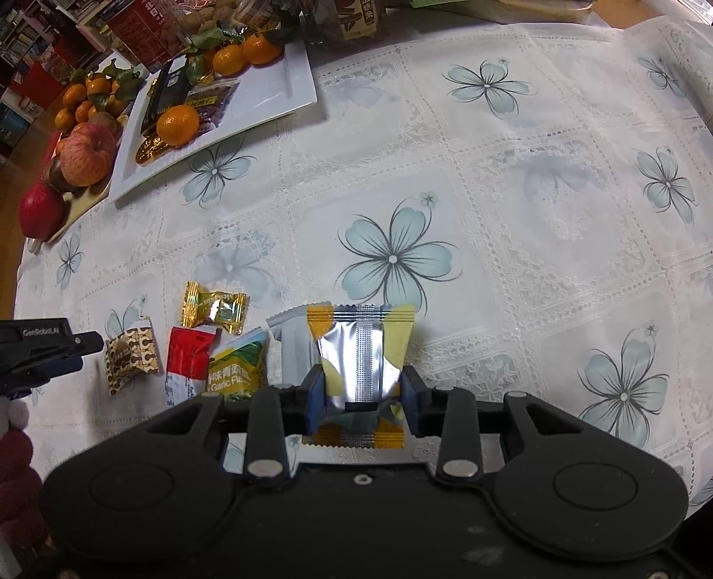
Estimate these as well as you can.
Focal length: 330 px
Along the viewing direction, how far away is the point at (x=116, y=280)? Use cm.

~26.3cm

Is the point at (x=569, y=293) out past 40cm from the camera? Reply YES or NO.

NO

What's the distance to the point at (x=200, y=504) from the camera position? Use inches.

~1.7in

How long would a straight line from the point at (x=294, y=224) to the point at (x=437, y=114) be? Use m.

~0.144m

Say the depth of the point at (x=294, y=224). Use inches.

~9.3in

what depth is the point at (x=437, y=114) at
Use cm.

~23.6cm

